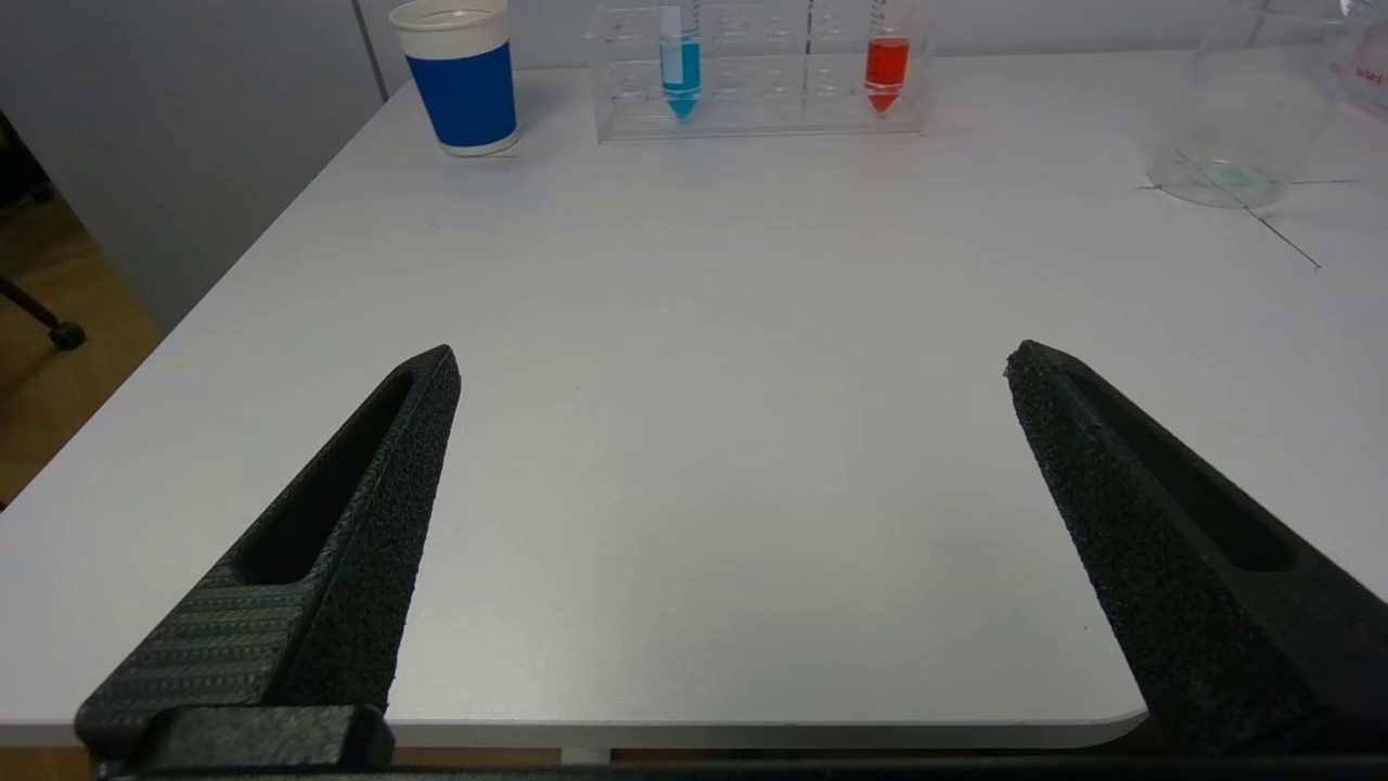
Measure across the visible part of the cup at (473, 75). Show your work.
True size ≈ 6.7 cm
Edge pixels: (414, 80), (512, 73)
Size in the image = √((512 − 414)² + (80 − 73)²) = 98 px
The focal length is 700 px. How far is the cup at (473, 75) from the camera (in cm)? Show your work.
Depth = focal length × true size / size in the image = 700 × 6.7 / 98 = 47.9 cm
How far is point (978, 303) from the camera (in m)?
0.355
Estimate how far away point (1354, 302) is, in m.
0.344
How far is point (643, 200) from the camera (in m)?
0.452
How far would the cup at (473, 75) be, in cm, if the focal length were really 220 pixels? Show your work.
Depth = focal length × true size / size in the image = 220 × 6.7 / 98 = 15.0 cm
